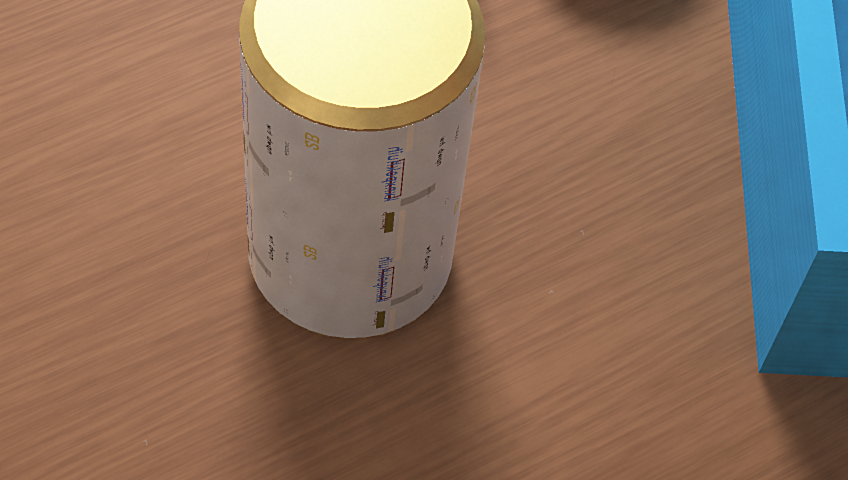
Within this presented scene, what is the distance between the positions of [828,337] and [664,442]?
2.35 inches

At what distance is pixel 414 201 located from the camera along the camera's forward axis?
0.49 m

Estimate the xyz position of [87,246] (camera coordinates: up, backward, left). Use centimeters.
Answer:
(-0.2, -56.9, 10.9)

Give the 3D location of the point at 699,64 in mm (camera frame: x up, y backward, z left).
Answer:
(62, -624, -97)

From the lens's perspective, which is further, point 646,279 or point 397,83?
point 646,279

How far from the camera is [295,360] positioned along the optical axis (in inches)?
21.73

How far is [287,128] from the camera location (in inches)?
18.34

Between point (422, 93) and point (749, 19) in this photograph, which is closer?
point (422, 93)

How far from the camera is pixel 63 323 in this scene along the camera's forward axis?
55.4 cm

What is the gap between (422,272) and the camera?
533 millimetres

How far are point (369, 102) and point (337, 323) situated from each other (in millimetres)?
109

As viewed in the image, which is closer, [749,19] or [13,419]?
[13,419]

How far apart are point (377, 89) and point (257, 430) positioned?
132 millimetres

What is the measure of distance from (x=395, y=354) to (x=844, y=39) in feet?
0.68

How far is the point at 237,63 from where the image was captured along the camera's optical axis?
61.1 cm

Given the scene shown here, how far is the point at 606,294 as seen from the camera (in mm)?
572

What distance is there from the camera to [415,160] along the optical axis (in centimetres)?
47.4
